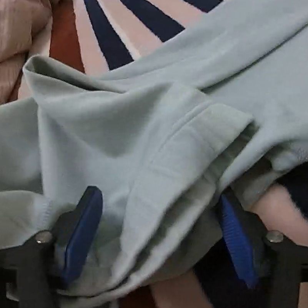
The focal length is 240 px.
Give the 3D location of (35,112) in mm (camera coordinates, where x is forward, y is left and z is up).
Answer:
(150, 84, 28)

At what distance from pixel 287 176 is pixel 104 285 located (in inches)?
4.66

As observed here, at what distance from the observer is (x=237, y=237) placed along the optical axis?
0.085 m

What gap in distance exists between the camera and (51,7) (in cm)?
54.9

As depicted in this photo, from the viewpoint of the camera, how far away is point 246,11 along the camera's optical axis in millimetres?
197

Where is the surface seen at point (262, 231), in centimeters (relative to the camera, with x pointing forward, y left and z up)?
(8.0, -4.1, -3.1)

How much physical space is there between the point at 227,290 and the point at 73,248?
9.3 cm

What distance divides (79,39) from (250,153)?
0.380 metres

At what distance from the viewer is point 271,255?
6.8cm

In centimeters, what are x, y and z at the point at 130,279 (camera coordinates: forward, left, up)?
(9.9, 1.1, -5.8)

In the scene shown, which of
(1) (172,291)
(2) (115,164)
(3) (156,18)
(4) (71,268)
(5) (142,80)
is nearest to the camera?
(4) (71,268)

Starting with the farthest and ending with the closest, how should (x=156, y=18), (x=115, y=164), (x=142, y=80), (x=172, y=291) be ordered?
(x=156, y=18) → (x=142, y=80) → (x=115, y=164) → (x=172, y=291)

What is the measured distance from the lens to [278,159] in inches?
4.48

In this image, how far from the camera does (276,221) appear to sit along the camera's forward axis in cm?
12.1

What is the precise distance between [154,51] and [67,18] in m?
0.407

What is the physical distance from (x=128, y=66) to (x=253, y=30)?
12.1 centimetres

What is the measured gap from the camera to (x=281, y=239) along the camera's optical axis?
7.3 centimetres

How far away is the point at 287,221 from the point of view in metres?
0.117

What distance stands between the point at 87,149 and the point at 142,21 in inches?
9.21

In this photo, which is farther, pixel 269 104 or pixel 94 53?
pixel 94 53

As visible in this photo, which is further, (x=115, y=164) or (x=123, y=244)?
(x=115, y=164)

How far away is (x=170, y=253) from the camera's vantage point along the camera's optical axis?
9.8cm
